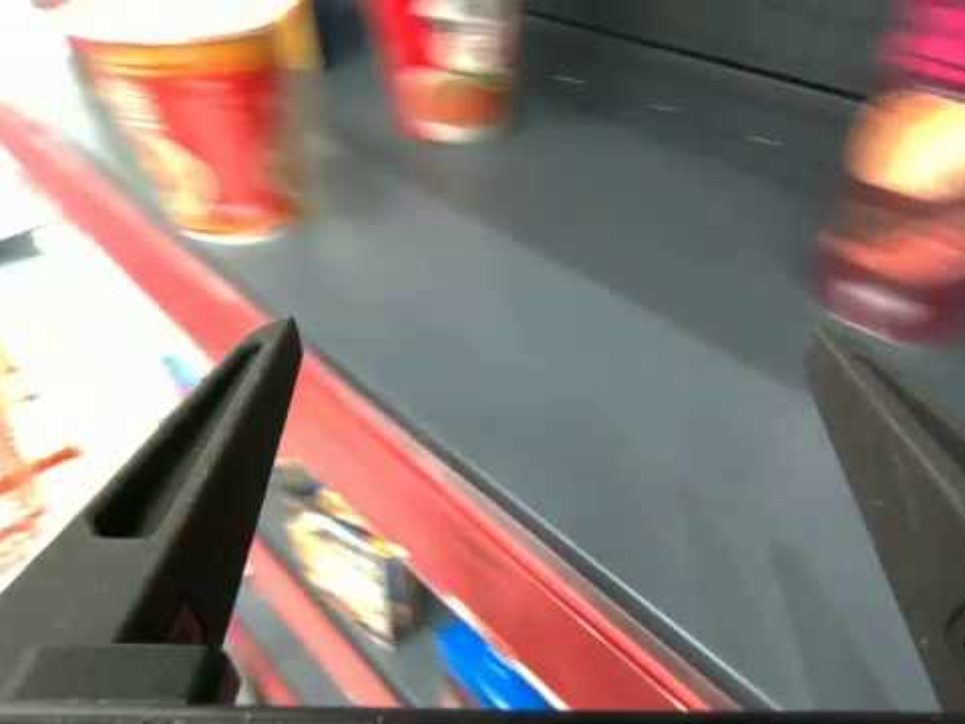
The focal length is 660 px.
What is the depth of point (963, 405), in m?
0.29
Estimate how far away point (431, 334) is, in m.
0.33
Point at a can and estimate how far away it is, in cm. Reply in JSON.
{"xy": [447, 39], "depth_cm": 43.3}
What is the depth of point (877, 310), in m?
0.32
